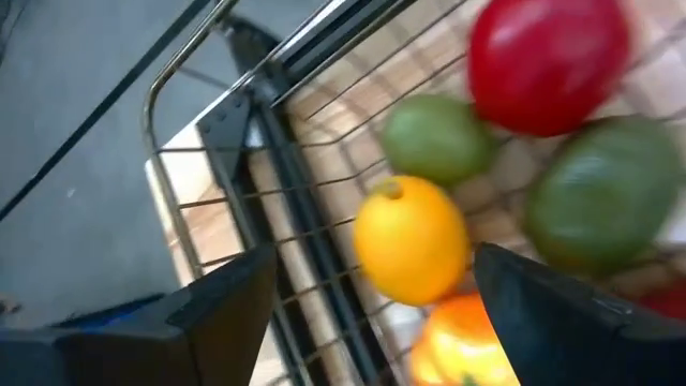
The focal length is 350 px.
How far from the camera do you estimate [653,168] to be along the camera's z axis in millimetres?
132

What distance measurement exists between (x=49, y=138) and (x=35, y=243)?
686 millimetres

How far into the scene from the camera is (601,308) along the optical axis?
0.065 meters

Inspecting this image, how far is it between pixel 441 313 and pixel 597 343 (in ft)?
0.345

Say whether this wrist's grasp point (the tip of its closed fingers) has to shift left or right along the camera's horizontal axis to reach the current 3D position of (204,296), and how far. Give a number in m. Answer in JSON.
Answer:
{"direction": "left", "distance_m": 0.039}

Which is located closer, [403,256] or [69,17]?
[403,256]

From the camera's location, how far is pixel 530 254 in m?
0.192

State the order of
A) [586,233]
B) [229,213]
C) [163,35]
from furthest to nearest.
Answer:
[163,35], [229,213], [586,233]

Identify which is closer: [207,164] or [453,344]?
[453,344]

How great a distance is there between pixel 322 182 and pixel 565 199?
14.7cm

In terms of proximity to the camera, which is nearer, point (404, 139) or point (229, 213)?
point (404, 139)

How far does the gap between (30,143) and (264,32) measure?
9.765 ft

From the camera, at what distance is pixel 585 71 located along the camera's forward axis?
0.132m

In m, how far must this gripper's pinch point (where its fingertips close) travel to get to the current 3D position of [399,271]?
0.061

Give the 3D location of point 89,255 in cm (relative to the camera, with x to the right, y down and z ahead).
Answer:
(-140.3, 32.6, 187.9)

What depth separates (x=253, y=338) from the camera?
0.286ft

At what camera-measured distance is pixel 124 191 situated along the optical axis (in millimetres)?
1675

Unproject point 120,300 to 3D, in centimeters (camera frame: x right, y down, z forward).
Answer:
(-113.5, 52.7, 173.1)

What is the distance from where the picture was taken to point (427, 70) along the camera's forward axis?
0.708ft

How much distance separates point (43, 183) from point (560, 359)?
283.0cm

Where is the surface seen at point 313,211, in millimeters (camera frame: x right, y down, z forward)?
(-23, 11, 244)

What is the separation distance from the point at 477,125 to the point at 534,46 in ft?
0.147

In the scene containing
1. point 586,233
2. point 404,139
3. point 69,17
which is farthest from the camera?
point 69,17

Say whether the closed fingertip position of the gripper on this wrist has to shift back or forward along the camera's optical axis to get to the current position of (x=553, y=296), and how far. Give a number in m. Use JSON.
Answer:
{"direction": "back", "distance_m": 0.038}

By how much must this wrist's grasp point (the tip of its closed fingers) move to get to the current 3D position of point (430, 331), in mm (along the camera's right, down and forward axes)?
(30, 45, 53)

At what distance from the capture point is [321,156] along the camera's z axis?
25.6 cm

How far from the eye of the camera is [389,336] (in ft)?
0.764
